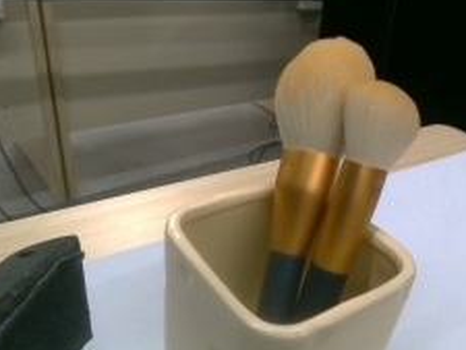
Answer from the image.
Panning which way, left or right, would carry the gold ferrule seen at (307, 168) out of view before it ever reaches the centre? left
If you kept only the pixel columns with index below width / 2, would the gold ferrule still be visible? no
